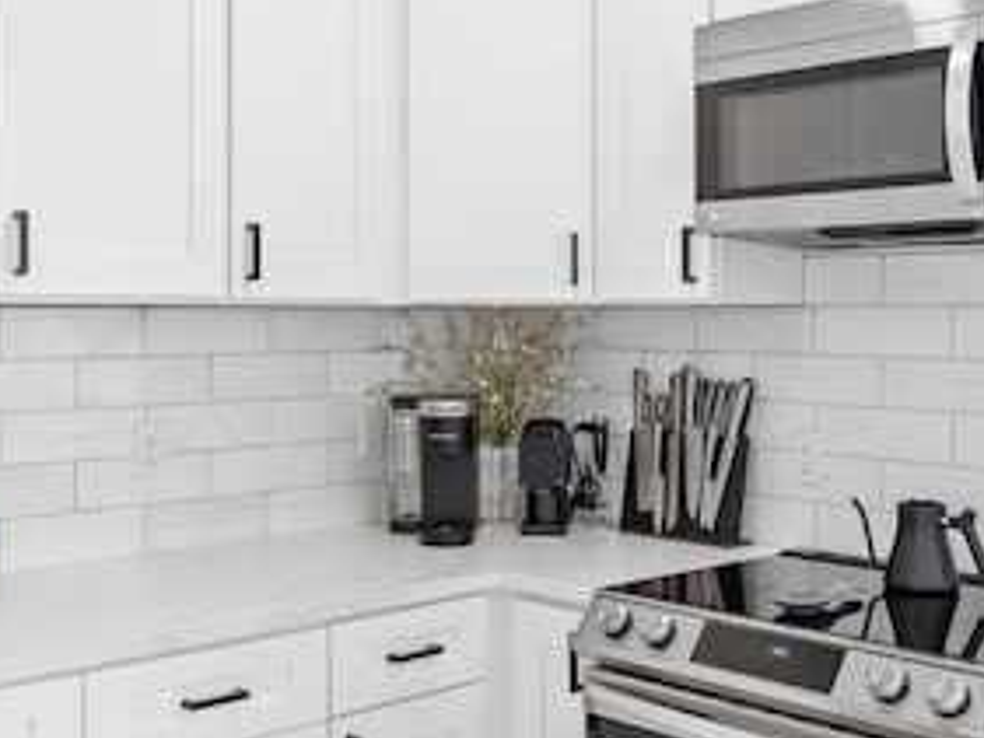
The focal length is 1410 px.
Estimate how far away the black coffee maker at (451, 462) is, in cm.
305.1
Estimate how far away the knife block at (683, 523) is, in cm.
302.5
